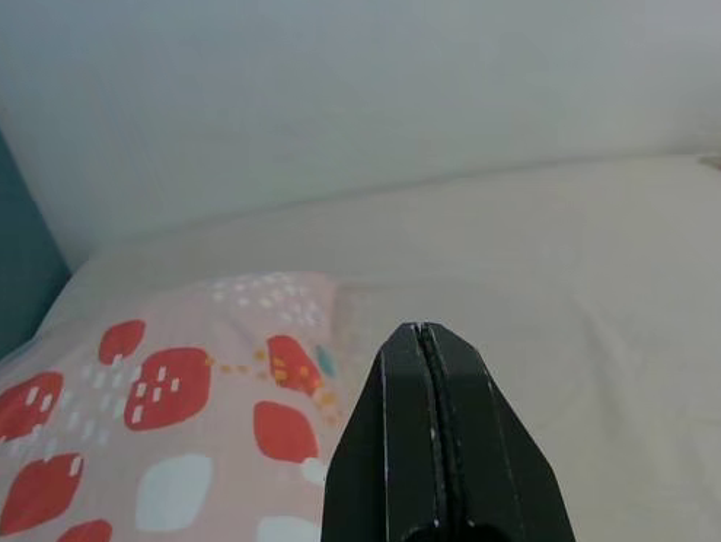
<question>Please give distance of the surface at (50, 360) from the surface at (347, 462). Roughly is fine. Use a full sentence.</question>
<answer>The segment joining the surface at (50, 360) and the surface at (347, 462) has a length of 0.53 m.</answer>
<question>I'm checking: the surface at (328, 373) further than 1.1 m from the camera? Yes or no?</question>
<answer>No.</answer>
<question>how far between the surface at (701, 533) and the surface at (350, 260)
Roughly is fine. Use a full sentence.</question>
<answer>The surface at (350, 260) lies at a distance from the surface at (701, 533) of about 0.51 m.</answer>
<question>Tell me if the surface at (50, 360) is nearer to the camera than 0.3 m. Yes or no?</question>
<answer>No.</answer>
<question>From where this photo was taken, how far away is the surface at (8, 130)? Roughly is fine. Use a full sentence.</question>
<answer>The camera depth at the surface at (8, 130) is 0.85 m.</answer>
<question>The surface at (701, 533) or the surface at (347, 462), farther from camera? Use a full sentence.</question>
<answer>Of the surface at (701, 533) and the surface at (347, 462), the more remote from the camera is the surface at (701, 533).</answer>
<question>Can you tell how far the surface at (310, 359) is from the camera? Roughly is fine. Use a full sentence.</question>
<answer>The camera sees the surface at (310, 359) at a depth of 0.56 m.</answer>
